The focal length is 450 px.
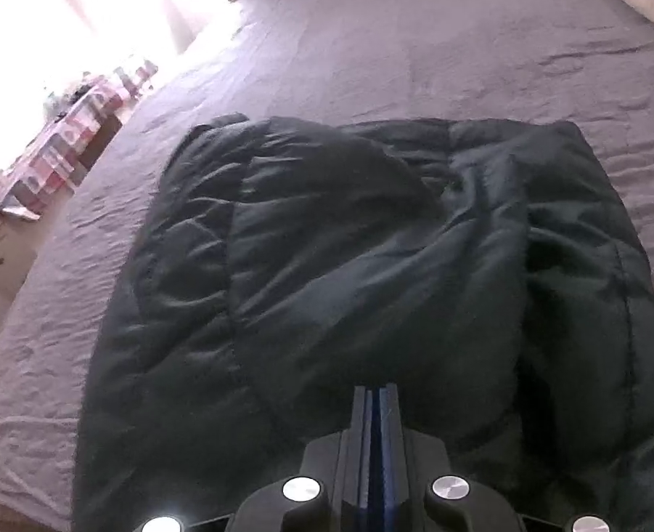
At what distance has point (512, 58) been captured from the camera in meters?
0.42

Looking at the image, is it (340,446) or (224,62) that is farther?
(224,62)

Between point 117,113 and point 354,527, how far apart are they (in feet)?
7.81

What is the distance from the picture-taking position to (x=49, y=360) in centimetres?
47.2

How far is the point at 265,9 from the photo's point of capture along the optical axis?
1172mm

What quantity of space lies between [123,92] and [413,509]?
94.31 inches

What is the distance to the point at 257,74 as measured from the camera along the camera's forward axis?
2.589 ft

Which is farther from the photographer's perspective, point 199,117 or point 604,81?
point 199,117

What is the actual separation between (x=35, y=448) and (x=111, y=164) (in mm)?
729

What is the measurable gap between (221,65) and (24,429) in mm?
875

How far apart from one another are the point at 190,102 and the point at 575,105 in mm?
797

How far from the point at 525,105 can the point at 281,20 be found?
2.724 feet

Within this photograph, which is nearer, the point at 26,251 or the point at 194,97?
the point at 194,97

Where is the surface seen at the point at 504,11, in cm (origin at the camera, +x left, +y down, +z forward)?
(-23.1, -35.4, 50.9)

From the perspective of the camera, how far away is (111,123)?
2.01 metres

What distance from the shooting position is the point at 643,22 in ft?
1.20

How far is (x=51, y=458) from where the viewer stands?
1.158 ft

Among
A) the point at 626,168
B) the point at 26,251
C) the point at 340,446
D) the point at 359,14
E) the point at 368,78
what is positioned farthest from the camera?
the point at 26,251

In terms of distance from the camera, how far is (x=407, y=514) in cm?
7.2

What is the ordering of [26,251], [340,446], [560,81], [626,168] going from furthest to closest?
[26,251] > [560,81] > [626,168] > [340,446]

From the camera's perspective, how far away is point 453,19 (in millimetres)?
554

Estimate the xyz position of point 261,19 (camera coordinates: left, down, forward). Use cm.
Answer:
(19.5, -68.0, 110.4)

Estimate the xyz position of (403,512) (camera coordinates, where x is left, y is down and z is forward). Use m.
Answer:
(-0.013, 0.045, 0.072)
